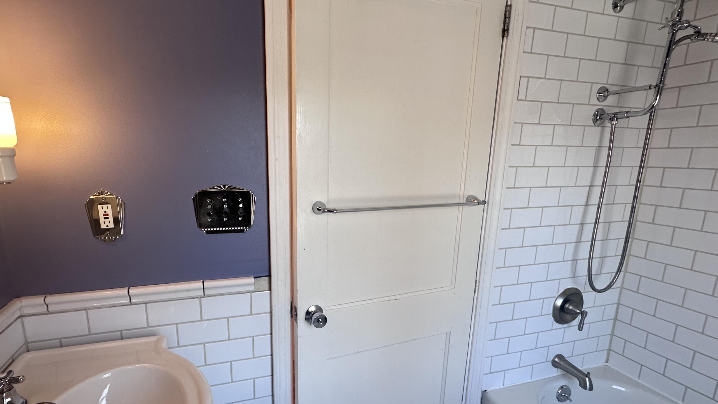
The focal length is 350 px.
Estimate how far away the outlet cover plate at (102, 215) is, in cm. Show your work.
Edges: (104, 189), (104, 242)
Real span ≈ 14.5 cm
Span in pixels = 242 - 189 = 53 px
Depth = focal length * real span / span in pixels = 350 * 14.5 / 53 = 95.8 cm
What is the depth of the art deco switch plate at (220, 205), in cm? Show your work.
Edges: (193, 205), (255, 205)
Real span ≈ 18.7 cm
Span in pixels = 255 - 193 = 62 px
Depth = focal length * real span / span in pixels = 350 * 18.7 / 62 = 105.6 cm
